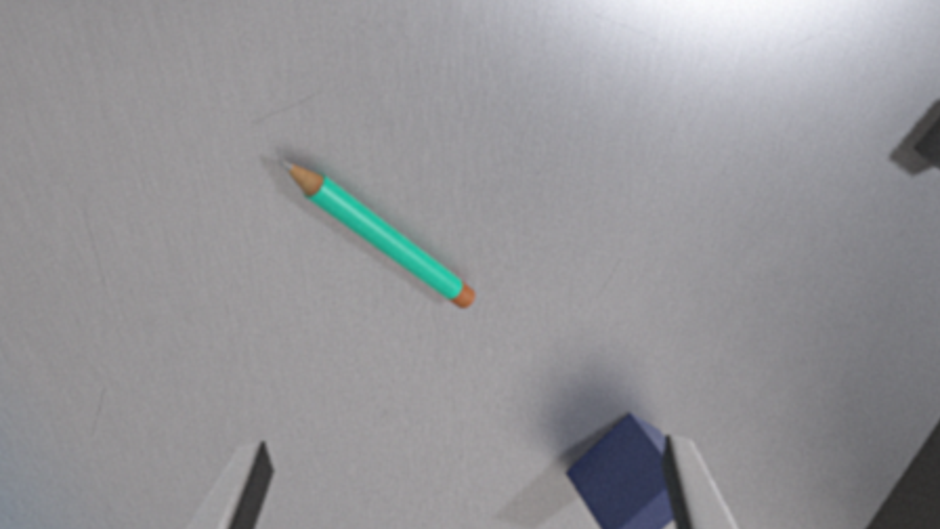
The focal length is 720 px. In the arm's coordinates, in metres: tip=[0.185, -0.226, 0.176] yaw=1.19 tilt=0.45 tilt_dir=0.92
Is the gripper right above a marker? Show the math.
Marker: at (380, 234)
Going straight down, the gripper lands at: (260, 60)
Error right in the image ~ 0.030 m
Error up in the image ~ -0.082 m
Image right, in the arm's axes = (cos(yaw), sin(yaw)) = (cos(1.19), sin(1.19)) = (0.372, 0.928)
Image up, in the arm's axes = (-sin(yaw), cos(yaw)) = (-0.928, 0.372)
Move = error right * image right + error up * image up = 0.030 * (0.372, 0.928) + (-0.082) * (-0.928, 0.372) = (0.087, -0.003) m
Target = tip + move = (0.185, -0.226) + (0.087, -0.003) = (0.272, -0.229) m
Length of the move = sqrt(0.087**2 + (-0.003)**2) = 0.087 m
Lined up (within 0.02 m)? 0.087 >= 0.02, so no
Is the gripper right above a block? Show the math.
Block: at (626, 481)
Going straight down, the gripper lands at: (260, 60)
Error right in the image ~ 0.168 m
Error up in the image ~ -0.329 m
Image right, in the arm's axes = (cos(yaw), sin(yaw)) = (cos(1.19), sin(1.19)) = (0.372, 0.928)
Image up, in the arm's axes = (-sin(yaw), cos(yaw)) = (-0.928, 0.372)
Move = error right * image right + error up * image up = 0.168 * (0.372, 0.928) + (-0.329) * (-0.928, 0.372) = (0.368, 0.034) m
Target = tip + move = (0.185, -0.226) + (0.368, 0.034) = (0.553, -0.192) m
Length of the move = sqrt(0.368**2 + 0.034**2) = 0.370 m
Lined up (within 0.02 m)? 0.370 >= 0.02, so no
